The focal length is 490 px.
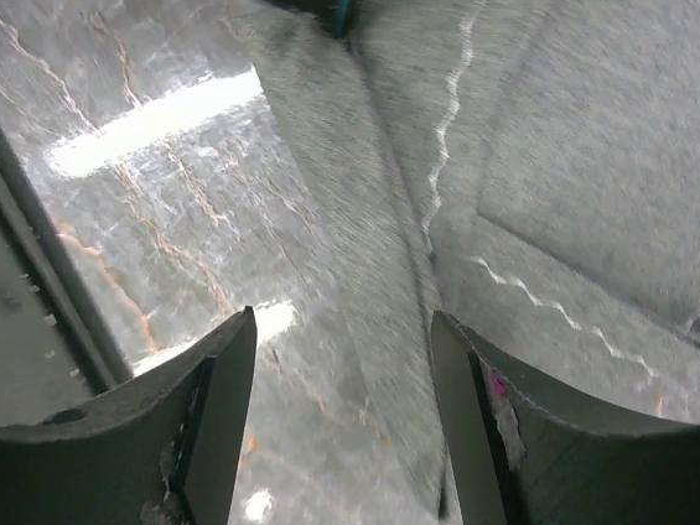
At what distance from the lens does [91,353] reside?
0.820 feet

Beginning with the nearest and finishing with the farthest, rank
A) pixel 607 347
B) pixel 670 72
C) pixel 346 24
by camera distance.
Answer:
pixel 346 24
pixel 670 72
pixel 607 347

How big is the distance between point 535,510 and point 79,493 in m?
0.06

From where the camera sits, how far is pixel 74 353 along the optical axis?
24.9 cm

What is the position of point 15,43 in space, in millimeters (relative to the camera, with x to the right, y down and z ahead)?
(-155, -101, 220)

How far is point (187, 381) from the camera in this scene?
3.64 inches

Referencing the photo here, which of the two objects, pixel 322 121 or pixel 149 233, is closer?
pixel 322 121

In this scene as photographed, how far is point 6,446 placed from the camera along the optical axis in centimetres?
4.2

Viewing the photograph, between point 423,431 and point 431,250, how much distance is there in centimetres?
8.8

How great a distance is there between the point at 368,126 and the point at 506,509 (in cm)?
17.0

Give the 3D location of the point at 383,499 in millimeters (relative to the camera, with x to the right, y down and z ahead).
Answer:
(19, 132, 271)

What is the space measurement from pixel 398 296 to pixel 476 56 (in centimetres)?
12.0

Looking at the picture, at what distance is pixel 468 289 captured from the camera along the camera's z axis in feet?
0.82

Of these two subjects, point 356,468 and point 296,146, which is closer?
point 296,146

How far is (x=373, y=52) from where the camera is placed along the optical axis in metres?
0.23

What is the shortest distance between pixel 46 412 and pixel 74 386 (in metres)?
0.02

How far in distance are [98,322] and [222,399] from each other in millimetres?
170

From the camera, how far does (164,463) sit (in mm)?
77

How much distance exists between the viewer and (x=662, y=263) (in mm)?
250

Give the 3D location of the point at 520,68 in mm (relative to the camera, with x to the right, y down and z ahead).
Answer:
(82, -93, 229)

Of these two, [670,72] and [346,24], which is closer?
[346,24]

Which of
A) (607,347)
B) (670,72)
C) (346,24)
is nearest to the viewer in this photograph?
(346,24)

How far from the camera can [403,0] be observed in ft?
0.73
